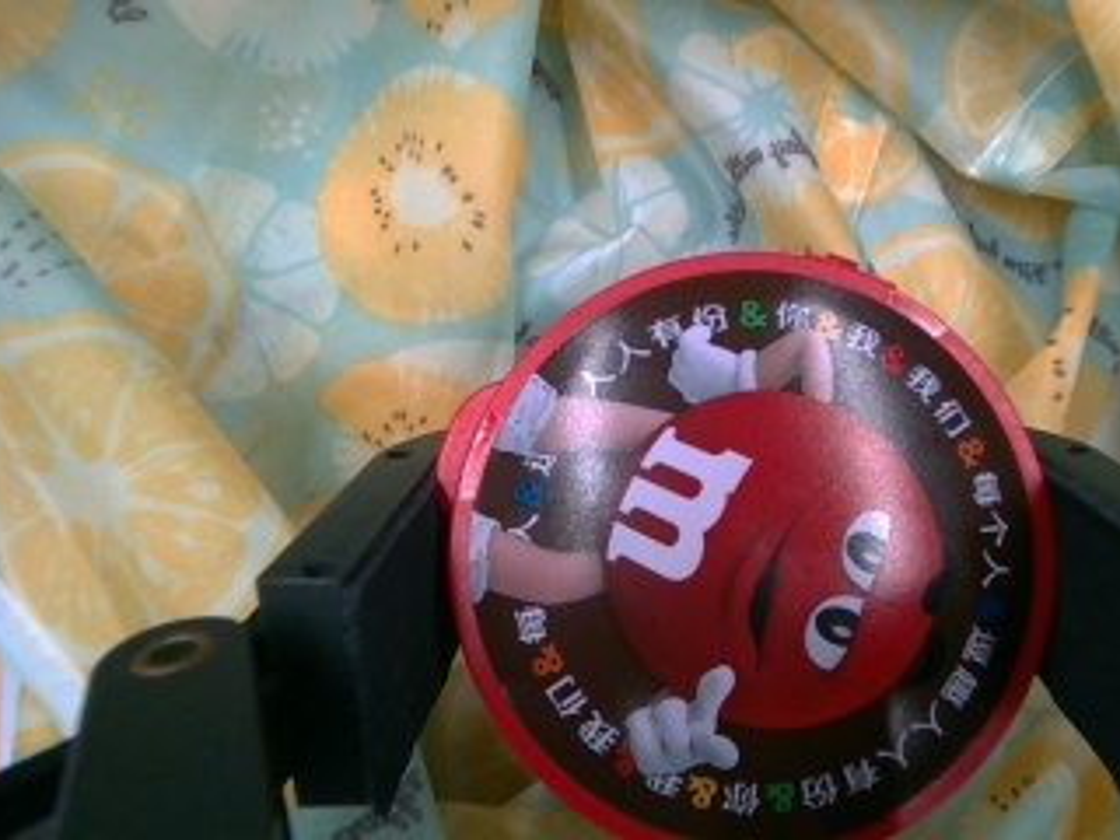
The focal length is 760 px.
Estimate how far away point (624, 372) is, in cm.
7.2
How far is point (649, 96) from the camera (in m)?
0.16
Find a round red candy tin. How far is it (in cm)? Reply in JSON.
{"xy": [750, 547], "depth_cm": 7.0}
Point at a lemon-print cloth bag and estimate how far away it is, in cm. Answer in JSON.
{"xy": [281, 201], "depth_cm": 14.6}
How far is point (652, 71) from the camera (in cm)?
15.5
